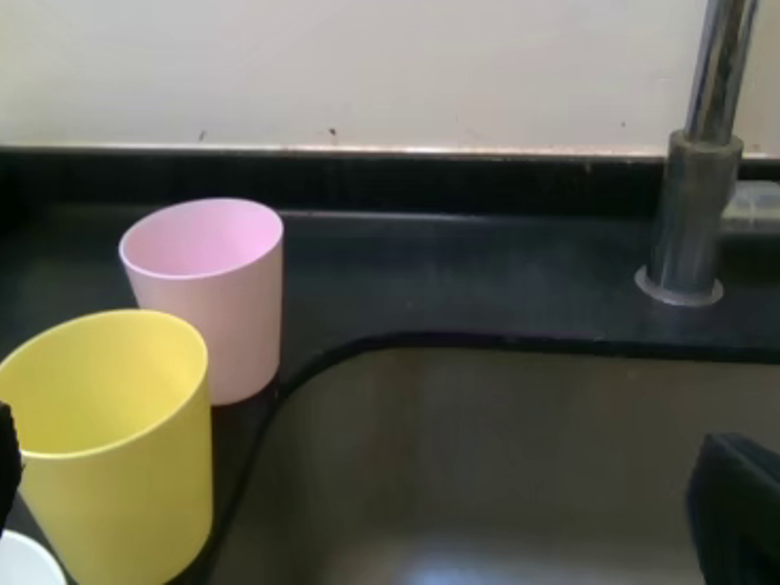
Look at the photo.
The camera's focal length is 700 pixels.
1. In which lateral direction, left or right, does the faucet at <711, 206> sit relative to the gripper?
Right
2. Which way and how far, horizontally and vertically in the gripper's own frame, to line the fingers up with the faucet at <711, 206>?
Right by 0.191 m and down by 0.101 m
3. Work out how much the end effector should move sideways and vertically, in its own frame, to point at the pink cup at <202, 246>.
Left by 0.082 m and down by 0.109 m
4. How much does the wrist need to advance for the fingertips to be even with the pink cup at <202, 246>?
0.234 m
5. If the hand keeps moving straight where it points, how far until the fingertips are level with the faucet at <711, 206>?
0.268 m
